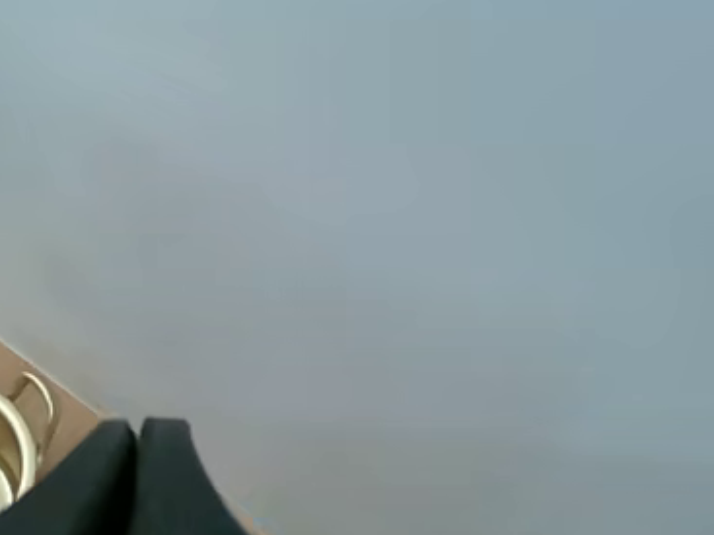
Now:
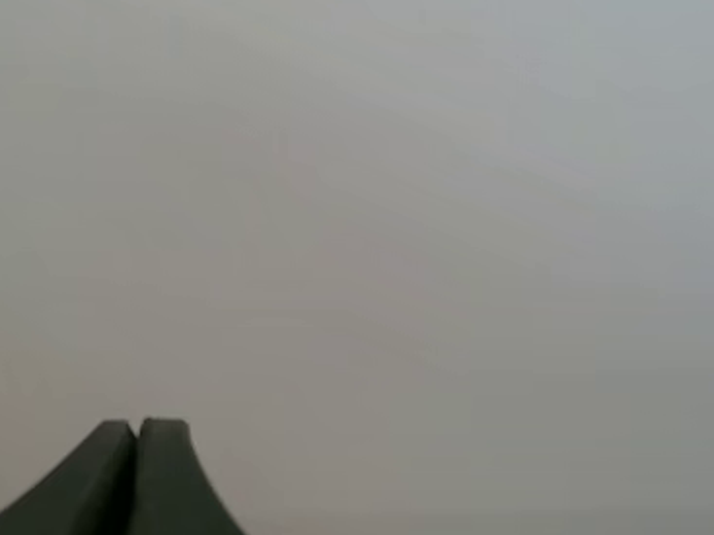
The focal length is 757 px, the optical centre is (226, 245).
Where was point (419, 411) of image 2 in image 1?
out of view
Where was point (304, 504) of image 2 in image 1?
[625, 447]
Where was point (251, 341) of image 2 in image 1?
[531, 204]
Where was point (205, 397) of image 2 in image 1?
[456, 288]
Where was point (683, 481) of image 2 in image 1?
out of view
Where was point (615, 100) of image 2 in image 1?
out of view
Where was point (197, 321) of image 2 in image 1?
[436, 176]
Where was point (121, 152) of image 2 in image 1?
out of view
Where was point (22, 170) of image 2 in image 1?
out of view
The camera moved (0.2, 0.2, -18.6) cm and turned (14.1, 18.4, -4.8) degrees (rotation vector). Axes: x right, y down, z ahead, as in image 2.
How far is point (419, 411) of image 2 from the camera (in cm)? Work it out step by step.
Match in image 1: out of view, so can't triangulate
Depth by eye ≈ 46.7 cm
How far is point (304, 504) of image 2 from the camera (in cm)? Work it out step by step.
Match in image 1: (625, 447)
Lens distortion: small
Corrected for the turn = (625, 447) rotated by (-14.1, -18.4, 4.8) degrees = (349, 655)
Shift in y = 655 - 504 = 151 px
Pixels from centre = 655 - 245 = 410 px
Depth = (focal length × move down - pixels from centre × move ahead) / shift = (757 × 0.2 - 410 × (-18.6)) / 151 = (151.4 - (-7626)) / 151 = 7777.4 / 151 = 51.5 cm
